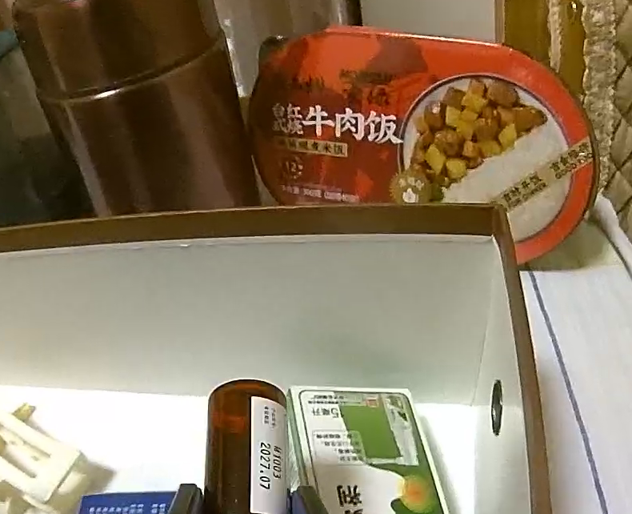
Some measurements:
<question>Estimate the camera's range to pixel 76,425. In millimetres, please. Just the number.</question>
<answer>291</answer>
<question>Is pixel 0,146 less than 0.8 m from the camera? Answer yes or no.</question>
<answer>Yes</answer>
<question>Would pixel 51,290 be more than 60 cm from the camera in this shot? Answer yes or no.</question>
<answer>No</answer>
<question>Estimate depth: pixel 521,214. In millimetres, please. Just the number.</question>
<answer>324</answer>
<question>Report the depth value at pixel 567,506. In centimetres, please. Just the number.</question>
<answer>23.3</answer>
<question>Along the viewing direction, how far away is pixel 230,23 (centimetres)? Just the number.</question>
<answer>116.5</answer>
